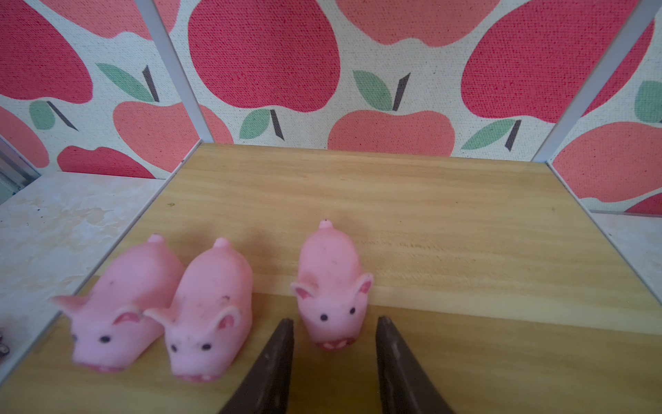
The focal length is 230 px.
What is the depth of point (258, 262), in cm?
12.7
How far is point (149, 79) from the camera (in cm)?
31.5
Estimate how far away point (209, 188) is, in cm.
16.6
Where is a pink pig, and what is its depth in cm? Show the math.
Pixel: (332, 285)
Edges: (297, 276), (367, 297)
Apparent size = sqrt((367 - 297)**2 + (297 - 276)**2) = 73 px
Real size ~ 3.0 cm
Depth = focal length * real size / apparent size = 230 * 3.0 / 73 = 9.5 cm
